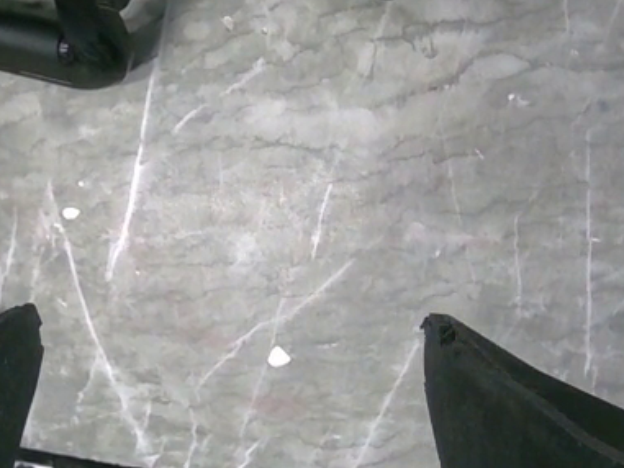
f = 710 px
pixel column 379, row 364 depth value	28.3cm
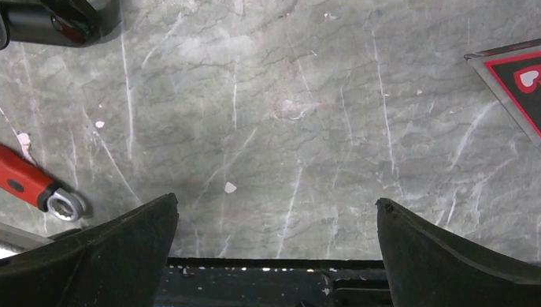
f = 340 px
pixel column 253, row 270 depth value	29.4cm
